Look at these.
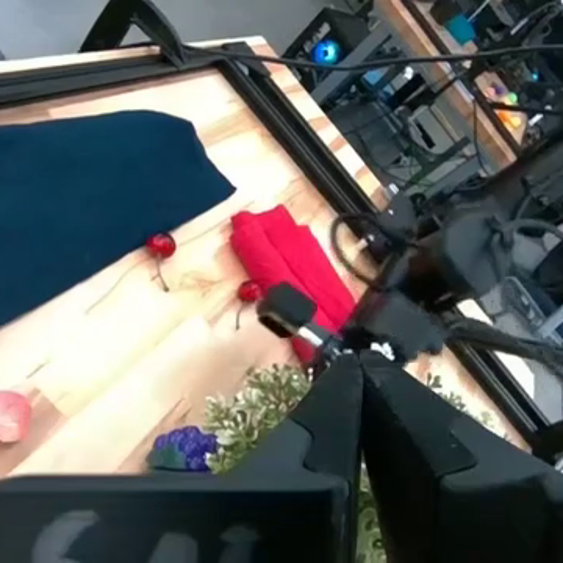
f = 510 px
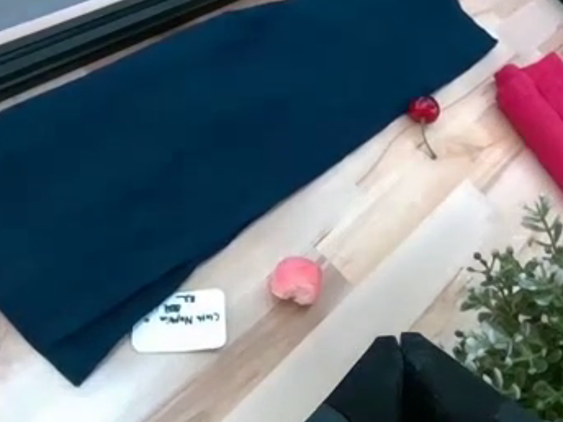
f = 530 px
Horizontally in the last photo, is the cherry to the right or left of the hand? right
